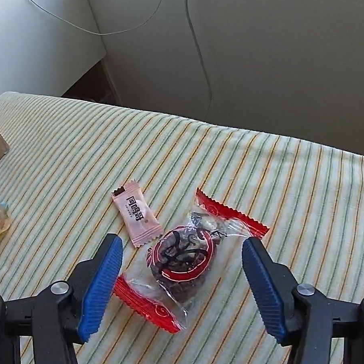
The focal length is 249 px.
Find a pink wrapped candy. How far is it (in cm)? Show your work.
Position in the image: (135, 217)
Edge pixels: (123, 220), (148, 206)
Size in the image = √((148 − 123)² + (220 − 206)²) = 29 px
Physical size ≈ 2.0 cm
Distance = focal length × physical size / size in the image = 249 × 2.0 / 29 = 17.2 cm
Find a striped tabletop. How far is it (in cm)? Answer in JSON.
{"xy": [319, 204], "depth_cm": 14.9}
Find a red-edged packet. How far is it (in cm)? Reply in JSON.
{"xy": [185, 259], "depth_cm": 11.9}
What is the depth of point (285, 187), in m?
0.162
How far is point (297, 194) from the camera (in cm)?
15.7
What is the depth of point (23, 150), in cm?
24.3
